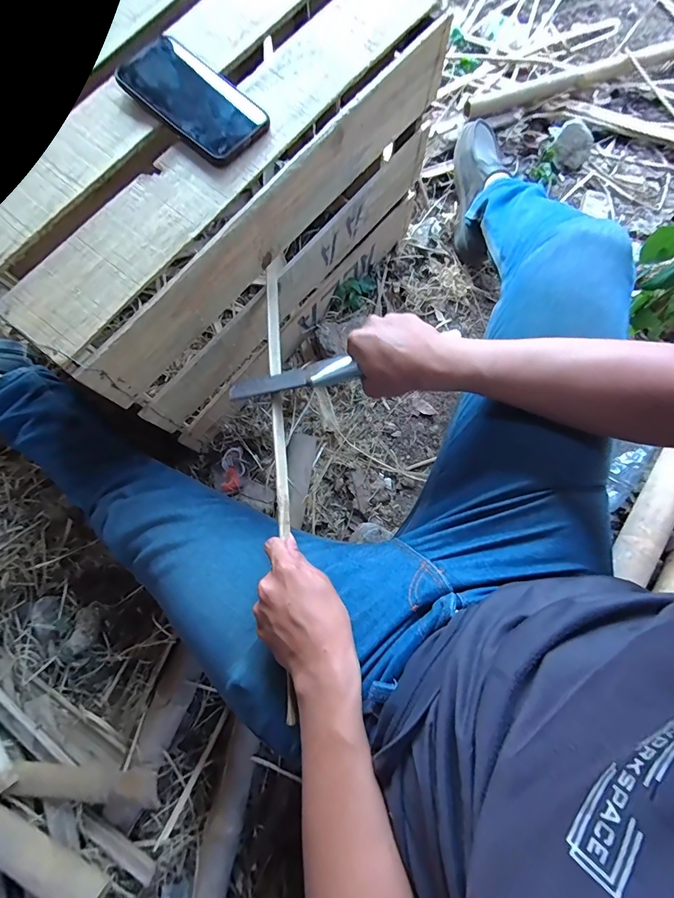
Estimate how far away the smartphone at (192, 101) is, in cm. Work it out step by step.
Edges: (136, 54), (248, 147)
True span parallel to the image plane: about 15.3 cm
Span in the image = sqrt((248 - 136)^2 + (147 - 54)^2) = 146 px
Focal length: about 390 px
Depth = focal length * true span / span in the image = 390 * 15.3 / 146 = 40.9 cm
